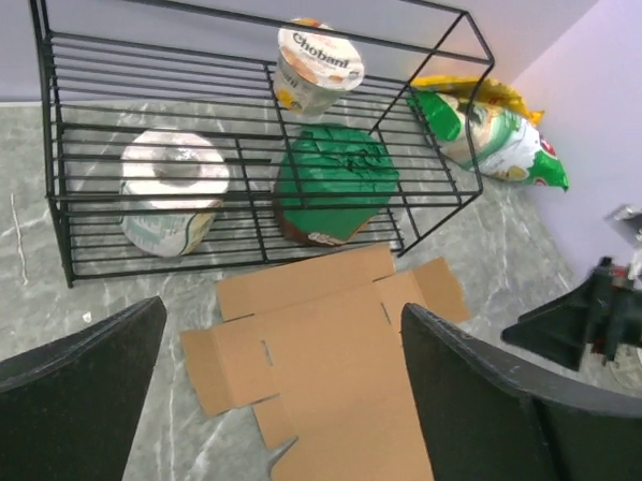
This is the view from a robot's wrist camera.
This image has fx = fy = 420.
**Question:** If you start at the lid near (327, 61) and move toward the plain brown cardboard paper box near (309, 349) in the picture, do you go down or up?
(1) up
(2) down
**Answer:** 2

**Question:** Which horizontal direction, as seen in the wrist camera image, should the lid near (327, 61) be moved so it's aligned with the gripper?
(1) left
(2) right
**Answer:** 1

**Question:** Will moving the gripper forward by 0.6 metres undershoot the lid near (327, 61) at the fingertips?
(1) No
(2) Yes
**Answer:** 1

